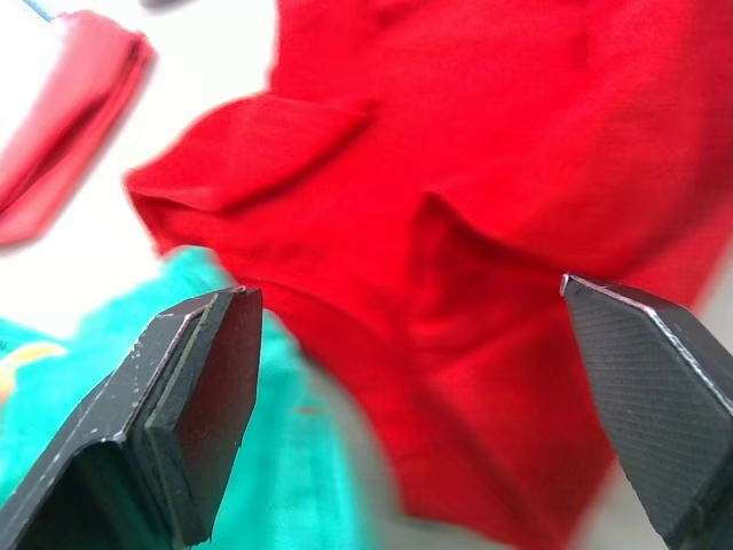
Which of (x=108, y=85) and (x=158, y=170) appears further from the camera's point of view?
(x=108, y=85)

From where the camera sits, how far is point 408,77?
190 mm

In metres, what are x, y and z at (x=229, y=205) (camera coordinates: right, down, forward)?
(-0.058, -0.028, 0.192)

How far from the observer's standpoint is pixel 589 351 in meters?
0.091

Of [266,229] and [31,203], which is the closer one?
[266,229]

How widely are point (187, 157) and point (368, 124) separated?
8.5cm

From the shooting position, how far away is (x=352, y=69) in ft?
0.664

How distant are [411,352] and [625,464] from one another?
6.5 cm

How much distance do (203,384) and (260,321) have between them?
36mm

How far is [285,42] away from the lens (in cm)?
21.0

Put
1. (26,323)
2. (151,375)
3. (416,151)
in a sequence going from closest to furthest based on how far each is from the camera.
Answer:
(151,375) < (416,151) < (26,323)

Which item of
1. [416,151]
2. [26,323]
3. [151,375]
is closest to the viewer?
[151,375]

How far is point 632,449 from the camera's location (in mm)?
75

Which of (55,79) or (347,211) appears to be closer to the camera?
(347,211)

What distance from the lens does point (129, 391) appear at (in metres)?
0.059

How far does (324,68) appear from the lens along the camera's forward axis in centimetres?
20.5

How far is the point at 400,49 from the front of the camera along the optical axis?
0.652 ft

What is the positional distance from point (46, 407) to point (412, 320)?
0.370 ft

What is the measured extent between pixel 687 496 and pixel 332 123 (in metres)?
0.167

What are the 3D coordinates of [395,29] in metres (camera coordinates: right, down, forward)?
(0.013, -0.111, 0.205)

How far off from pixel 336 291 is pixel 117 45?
292 millimetres

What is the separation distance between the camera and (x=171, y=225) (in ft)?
0.673

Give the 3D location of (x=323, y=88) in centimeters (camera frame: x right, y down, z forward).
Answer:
(-1.9, -8.1, 20.0)
